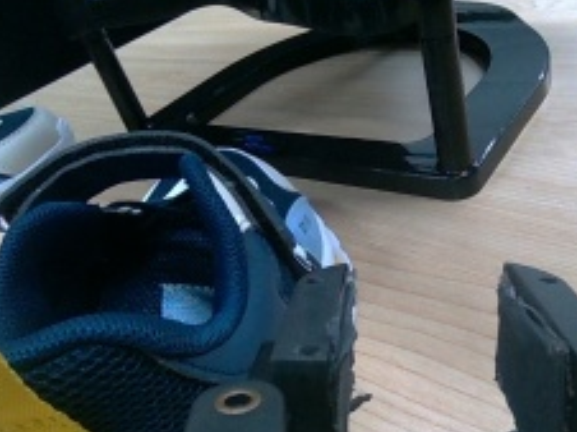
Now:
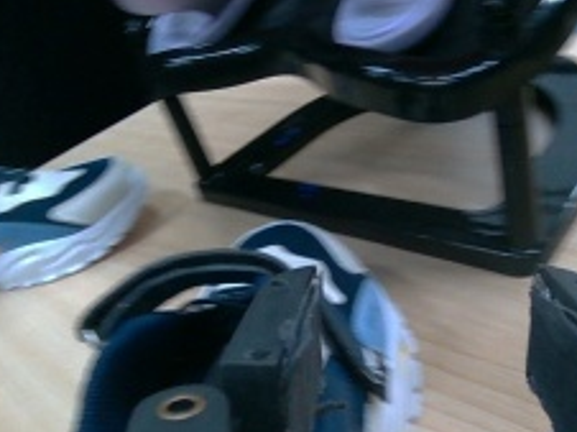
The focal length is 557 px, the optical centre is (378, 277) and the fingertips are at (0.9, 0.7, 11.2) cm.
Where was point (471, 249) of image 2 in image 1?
[405, 176]
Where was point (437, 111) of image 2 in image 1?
[369, 25]
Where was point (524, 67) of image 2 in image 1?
out of view
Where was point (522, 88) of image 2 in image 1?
out of view
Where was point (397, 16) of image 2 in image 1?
out of view
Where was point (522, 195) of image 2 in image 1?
[451, 117]
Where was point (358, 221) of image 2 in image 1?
[296, 158]
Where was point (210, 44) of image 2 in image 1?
out of view
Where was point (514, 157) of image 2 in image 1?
[441, 72]
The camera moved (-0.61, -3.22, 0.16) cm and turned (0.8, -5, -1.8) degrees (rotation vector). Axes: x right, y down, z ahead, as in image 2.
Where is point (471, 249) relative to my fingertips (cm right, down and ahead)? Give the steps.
Same point in image 1: (405, 176)
Lens distortion: small
With the camera's turn undone = (405, 176) rotated by (-0.8, 5, 1.8) degrees = (457, 185)
Shift in y = 185 - 249 = -64 px
Pixels from centre = 185 - 277 = -92 px
Depth = (focal length * move down - pixels from centre * move ahead) / shift = (557 * (-3.22) - (-92) * 0.16) / (-64) = (-1793.54 - (-14.72)) / (-64) = -1778.82 / (-64) = 27.8 cm
Right of the camera = (x - centre x) * depth / focal length = (471 - 378) * 27.8 / 557 = 4.6 cm
Down from the camera = (y - centre y) * depth / focal length = (249 - 277) * 27.8 / 557 = -1.4 cm
Offset = (right, down, depth) - fingertips = (4.6, -1.4, 27.8) - (0.9, 0.7, 11.2) = (3.7, -2.1, 16.6) cm
Between the fingers? no
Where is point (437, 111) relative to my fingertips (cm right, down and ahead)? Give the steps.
Same point in image 1: (369, 25)
Lens distortion: small
With the camera's turn undone = (369, 25) rotated by (-0.8, 5, 1.8) degrees = (425, 34)
Shift in y = 34 - 111 = -77 px
Pixels from centre = 34 - 277 = -243 px
Depth = (focal length * move down - pixels from centre * move ahead) / shift = (557 * (-3.22) - (-243) * 0.16) / (-77) = (-1793.54 - (-38.88)) / (-77) = -1754.66 / (-77) = 22.8 cm
Right of the camera = (x - centre x) * depth / focal length = (437 - 378) * 22.8 / 557 = 2.4 cm
Down from the camera = (y - centre y) * depth / focal length = (111 - 277) * 22.8 / 557 = -6.8 cm
Offset = (right, down, depth) - fingertips = (2.4, -6.8, 22.8) - (0.9, 0.7, 11.2) = (1.5, -7.5, 11.6) cm
Between the fingers? no
